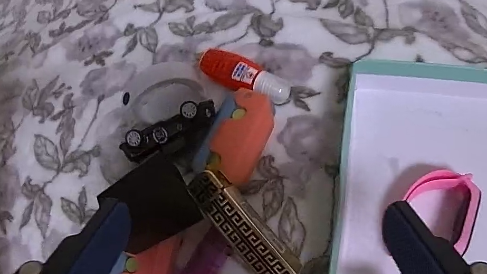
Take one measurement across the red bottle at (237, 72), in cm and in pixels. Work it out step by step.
Actual size ≈ 7.9 cm
Opposite edges: (198, 58), (290, 93)
Size in pixels = sqrt((290 - 198)^2 + (93 - 58)^2) = 98 px
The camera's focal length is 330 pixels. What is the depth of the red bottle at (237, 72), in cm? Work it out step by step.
Distance from the camera = focal length * actual size / size in pixels = 330 * 7.9 / 98 = 26.6 cm
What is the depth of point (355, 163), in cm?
20.3
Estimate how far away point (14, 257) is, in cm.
20.2
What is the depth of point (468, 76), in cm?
19.8
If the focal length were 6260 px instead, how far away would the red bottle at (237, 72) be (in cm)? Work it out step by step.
Distance from the camera = focal length * actual size / size in pixels = 6260 * 7.9 / 98 = 504.6 cm
